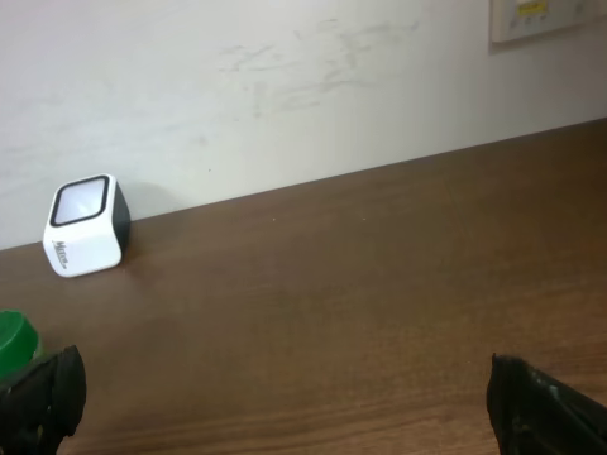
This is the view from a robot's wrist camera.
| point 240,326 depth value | 37 cm |
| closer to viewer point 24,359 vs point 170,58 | point 24,359 |
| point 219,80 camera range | 56 cm |
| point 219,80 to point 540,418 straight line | 56 cm |
